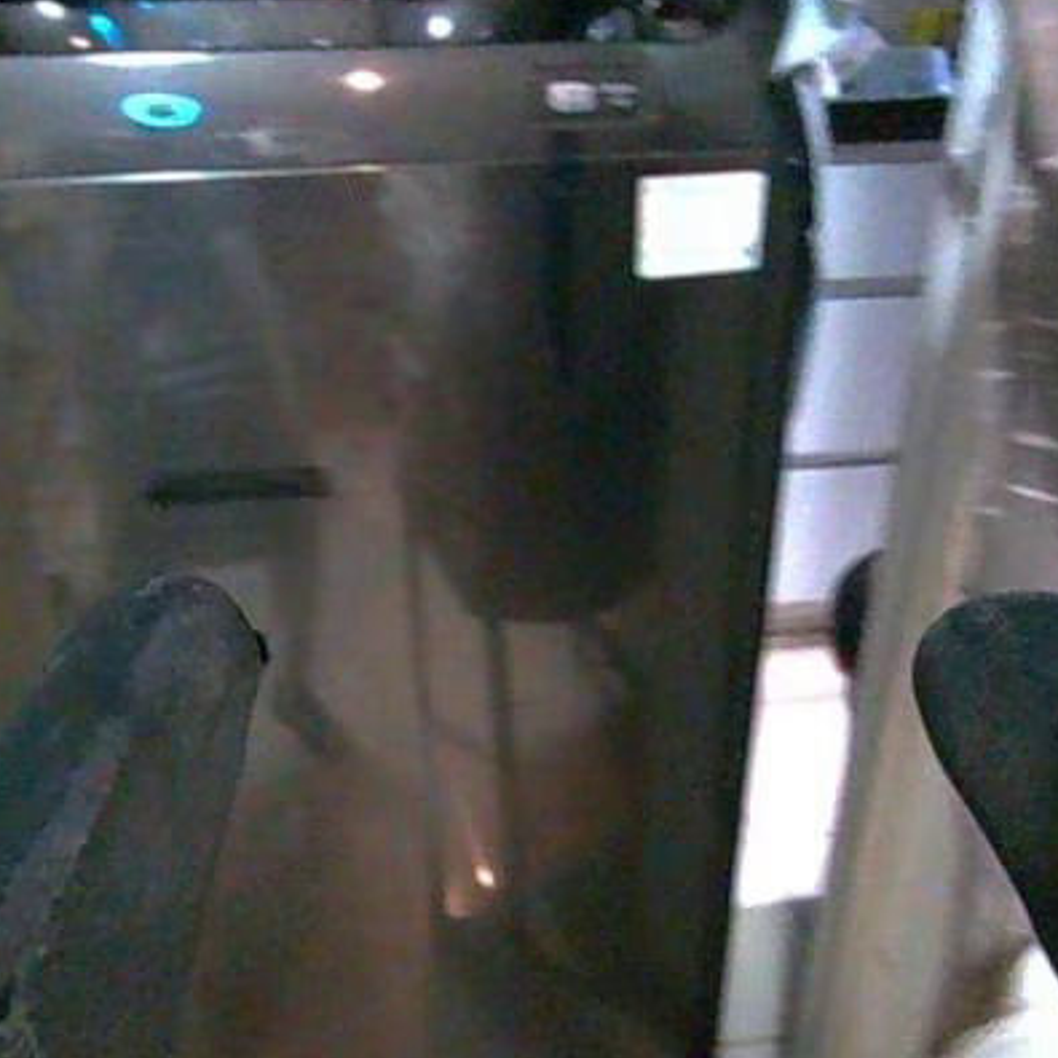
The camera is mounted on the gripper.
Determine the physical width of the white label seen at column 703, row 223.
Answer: around 6.1 cm
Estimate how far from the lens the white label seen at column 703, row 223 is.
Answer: around 50.8 cm
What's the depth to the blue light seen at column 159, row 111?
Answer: around 45.5 cm
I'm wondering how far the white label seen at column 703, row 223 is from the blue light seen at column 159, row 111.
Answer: around 24.7 cm
